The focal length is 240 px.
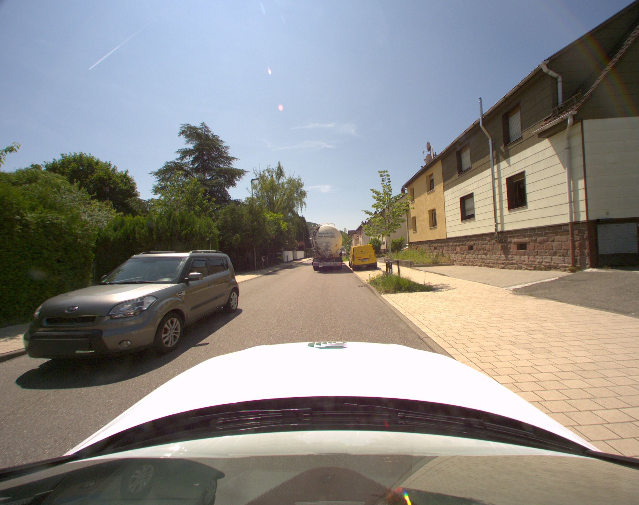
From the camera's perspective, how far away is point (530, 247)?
9.73 metres

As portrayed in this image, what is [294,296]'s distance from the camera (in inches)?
331

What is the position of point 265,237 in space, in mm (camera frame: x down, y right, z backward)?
(-1213, -5342, -21877)

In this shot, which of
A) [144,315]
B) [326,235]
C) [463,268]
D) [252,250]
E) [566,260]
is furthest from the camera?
[252,250]

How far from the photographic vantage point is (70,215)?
6.41 metres

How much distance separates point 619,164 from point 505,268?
16.8 ft

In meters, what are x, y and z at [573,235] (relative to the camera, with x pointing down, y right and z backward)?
(-0.51, 8.28, -7.94)

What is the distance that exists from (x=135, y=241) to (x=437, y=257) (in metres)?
18.0

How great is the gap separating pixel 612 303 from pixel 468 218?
33.5 ft

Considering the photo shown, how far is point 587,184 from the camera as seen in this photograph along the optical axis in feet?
24.6

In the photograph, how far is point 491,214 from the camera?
11.9 m

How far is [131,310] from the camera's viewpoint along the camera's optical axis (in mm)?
3608

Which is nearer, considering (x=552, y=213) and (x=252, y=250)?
(x=552, y=213)

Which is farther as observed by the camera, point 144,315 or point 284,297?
point 284,297

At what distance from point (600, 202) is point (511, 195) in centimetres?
333

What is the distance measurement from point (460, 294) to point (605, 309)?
9.43 ft

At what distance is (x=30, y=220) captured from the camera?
5.40 metres

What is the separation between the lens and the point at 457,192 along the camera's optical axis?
14935 millimetres

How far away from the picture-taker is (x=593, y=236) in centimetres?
755

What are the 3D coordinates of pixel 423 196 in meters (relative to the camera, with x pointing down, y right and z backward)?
(-4.56, 8.46, -20.34)

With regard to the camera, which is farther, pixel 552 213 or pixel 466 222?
pixel 466 222

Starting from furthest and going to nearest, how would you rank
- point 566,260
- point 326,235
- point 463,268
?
point 326,235 > point 463,268 > point 566,260

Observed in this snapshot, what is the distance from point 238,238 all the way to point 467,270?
15371mm
